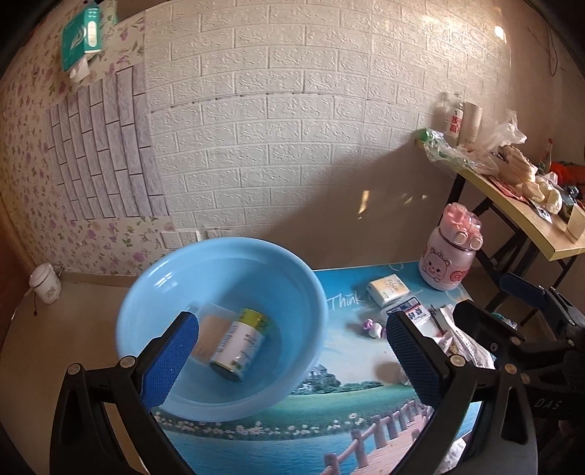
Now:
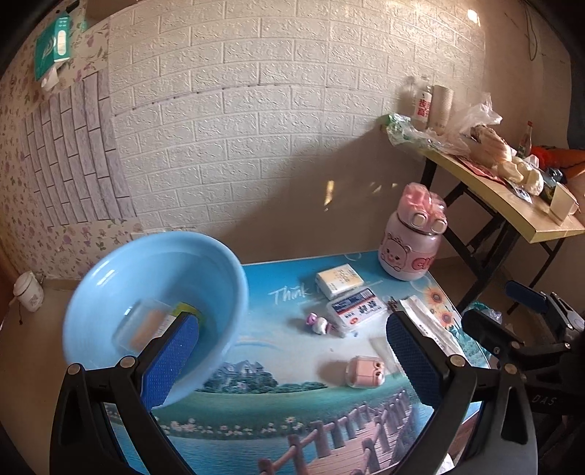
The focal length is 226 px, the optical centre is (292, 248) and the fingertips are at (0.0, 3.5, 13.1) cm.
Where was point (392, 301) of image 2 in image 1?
[432, 309]
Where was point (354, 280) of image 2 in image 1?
[401, 289]
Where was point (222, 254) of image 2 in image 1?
[293, 263]
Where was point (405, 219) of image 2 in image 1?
[448, 236]
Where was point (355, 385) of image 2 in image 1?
[407, 383]
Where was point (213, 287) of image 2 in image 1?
[278, 293]
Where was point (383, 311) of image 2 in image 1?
[427, 317]
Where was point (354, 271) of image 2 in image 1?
[400, 280]
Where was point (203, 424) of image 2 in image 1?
[270, 426]
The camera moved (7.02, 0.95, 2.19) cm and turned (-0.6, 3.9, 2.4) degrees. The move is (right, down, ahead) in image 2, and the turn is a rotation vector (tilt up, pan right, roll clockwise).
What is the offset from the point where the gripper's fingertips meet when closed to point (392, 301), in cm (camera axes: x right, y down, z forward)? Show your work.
Same point in image 1: (432, 309)
Lens distortion: too large to triangulate
Estimated depth ~ 33.4 cm
Right of the camera ~ 16.3 cm
Down from the camera ~ 8.7 cm
From the fingertips = (right, down, depth) - fingertips = (16.3, 8.7, 33.4) - (0.0, 3.5, 13.1) = (16.3, 5.2, 20.3) cm
Between the fingers? no
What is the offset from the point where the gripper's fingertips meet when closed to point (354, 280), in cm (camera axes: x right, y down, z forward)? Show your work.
Same point in image 1: (401, 289)
Lens distortion: too large to triangulate
Estimated depth ~ 34.1 cm
Right of the camera ~ 9.7 cm
Down from the camera ~ 5.0 cm
From the fingertips = (right, down, depth) - fingertips = (9.7, 5.0, 34.1) - (0.0, 3.5, 13.1) = (9.7, 1.5, 21.0) cm
Between the fingers? no
